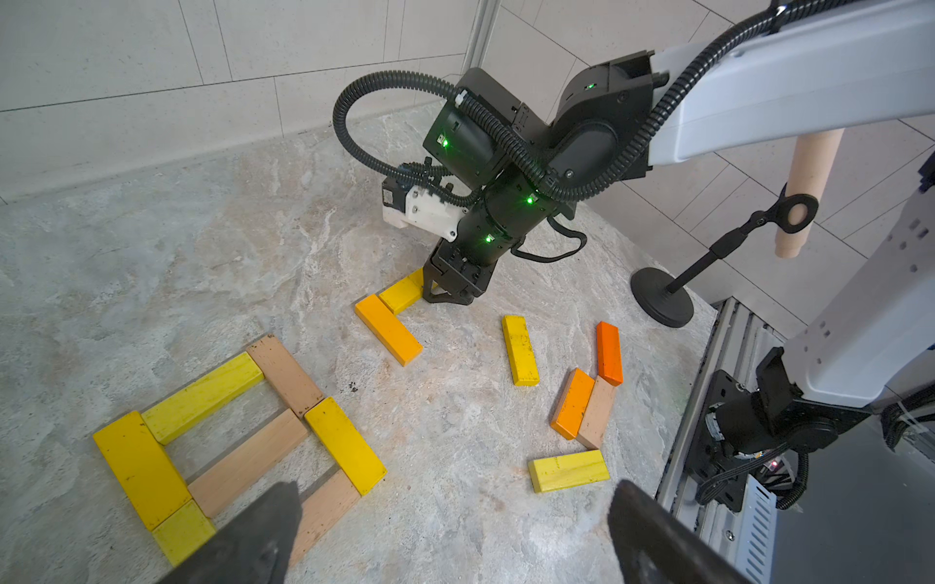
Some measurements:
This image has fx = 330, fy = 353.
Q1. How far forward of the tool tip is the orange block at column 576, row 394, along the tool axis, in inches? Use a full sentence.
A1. The forward distance from the fingertips along the gripper's pointing direction to the orange block at column 576, row 394 is 9.9 in.

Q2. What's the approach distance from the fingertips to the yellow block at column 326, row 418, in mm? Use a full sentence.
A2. For the fingertips to be even with the yellow block at column 326, row 418, the arm must advance 169 mm.

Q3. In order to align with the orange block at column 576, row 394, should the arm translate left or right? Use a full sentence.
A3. With the gripper as reference, the orange block at column 576, row 394 sits to the right.

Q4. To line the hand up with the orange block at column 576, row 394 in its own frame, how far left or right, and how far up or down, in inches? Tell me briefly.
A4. Move the gripper 6.0 in right and 7.4 in down.

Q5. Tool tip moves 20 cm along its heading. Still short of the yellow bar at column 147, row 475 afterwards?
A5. no

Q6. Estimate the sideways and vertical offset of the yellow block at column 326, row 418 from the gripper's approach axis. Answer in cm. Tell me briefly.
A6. Go 12.1 cm left and 14.2 cm down.

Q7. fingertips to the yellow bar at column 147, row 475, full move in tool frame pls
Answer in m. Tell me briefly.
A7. Shift 0.238 m left, 0.137 m down and 0.108 m forward.

